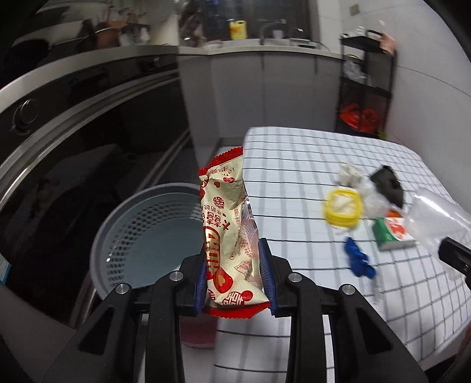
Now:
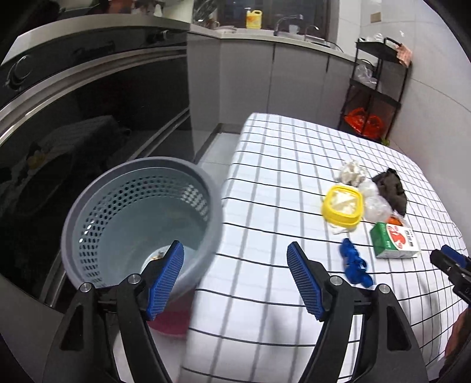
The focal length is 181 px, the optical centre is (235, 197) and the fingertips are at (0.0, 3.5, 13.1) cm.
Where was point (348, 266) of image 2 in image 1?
[352, 262]
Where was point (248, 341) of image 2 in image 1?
[271, 336]
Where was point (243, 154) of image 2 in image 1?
[248, 171]
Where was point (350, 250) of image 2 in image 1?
[350, 247]
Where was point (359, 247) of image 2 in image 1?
[361, 242]
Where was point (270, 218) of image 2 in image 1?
[278, 228]
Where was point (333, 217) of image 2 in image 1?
[335, 219]
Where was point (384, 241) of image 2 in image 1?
[384, 234]
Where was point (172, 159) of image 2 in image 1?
[181, 185]
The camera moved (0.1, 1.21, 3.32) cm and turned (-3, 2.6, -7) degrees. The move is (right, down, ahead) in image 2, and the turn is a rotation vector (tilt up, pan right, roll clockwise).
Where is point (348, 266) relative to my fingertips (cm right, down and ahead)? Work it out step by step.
In image 1: (352, 262)
Lens distortion: too large to triangulate
Depth by eye ≈ 18.5 cm
Right of the camera ≈ 14.3 cm
Down from the camera ≈ 8.8 cm
Offset = (right, down, depth) − fingertips = (14.3, 8.8, 18.5) − (0.0, 3.5, 13.1) = (14.3, 5.3, 5.4) cm
Between the fingers? no
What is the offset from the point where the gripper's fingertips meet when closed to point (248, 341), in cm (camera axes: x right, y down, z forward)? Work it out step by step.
In image 1: (271, 336)
Lens distortion: too large to triangulate
Depth by eye ≈ 13.6 cm
Right of the camera ≈ 1.2 cm
Down from the camera ≈ 14.3 cm
Offset = (right, down, depth) − fingertips = (1.2, 14.3, 13.6) − (0.0, 3.5, 13.1) = (1.2, 10.8, 0.5) cm
Between the fingers? no
